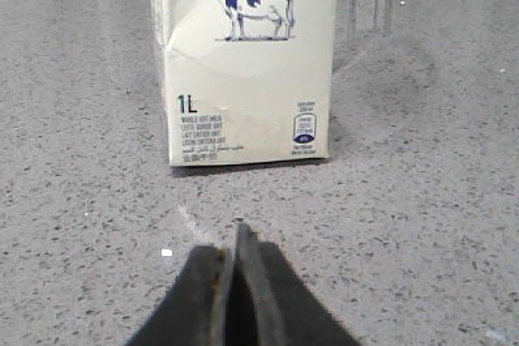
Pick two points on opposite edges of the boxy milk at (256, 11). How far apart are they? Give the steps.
Actual span: about 7.4 cm
Edges: (151, 11), (334, 11)
Apparent span = 334 - 151 = 183 px
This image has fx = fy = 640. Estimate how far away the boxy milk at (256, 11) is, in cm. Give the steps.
Depth = focal length * actual span / apparent span = 640 * 7.4 / 183 = 25.9 cm
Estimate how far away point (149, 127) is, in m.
0.33
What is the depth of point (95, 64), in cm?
41.9
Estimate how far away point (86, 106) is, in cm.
36.0
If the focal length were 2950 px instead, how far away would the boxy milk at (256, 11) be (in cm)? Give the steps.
Depth = focal length * actual span / apparent span = 2950 * 7.4 / 183 = 119.3 cm
